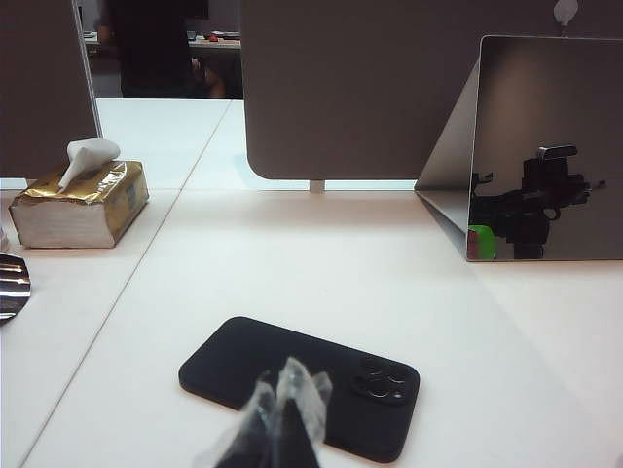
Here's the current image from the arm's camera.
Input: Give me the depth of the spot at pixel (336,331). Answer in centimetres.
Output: 37.3 centimetres
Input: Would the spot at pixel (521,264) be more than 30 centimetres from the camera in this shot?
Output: Yes
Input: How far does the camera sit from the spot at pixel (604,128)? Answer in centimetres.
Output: 47.0 centimetres
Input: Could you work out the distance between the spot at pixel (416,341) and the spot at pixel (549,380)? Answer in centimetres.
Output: 10.0 centimetres
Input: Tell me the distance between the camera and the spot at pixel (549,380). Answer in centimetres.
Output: 32.9 centimetres
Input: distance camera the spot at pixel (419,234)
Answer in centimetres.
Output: 54.3 centimetres
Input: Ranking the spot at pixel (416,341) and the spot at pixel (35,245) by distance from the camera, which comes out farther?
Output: The spot at pixel (35,245)
